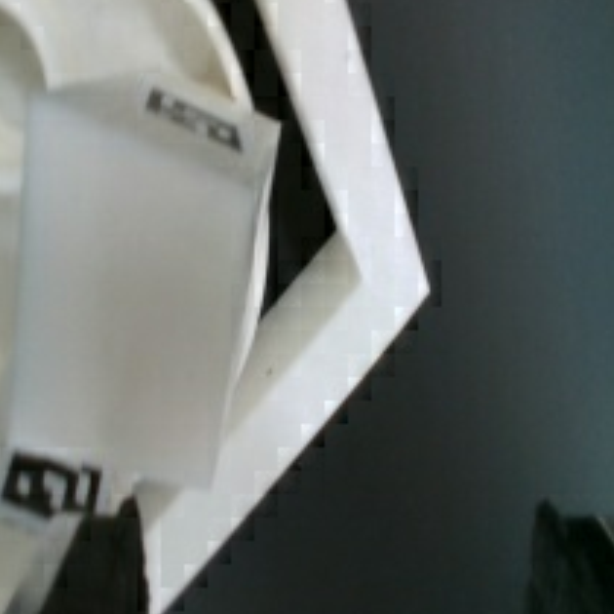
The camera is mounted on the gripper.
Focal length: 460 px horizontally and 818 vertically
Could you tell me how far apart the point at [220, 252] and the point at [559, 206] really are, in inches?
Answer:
roughly 7.4 inches
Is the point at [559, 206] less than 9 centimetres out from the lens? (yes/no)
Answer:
no
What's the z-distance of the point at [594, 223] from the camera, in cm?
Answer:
roughly 21.9 centimetres
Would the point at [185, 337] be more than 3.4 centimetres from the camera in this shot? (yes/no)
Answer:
yes
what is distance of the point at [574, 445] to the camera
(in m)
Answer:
roughly 0.253 metres
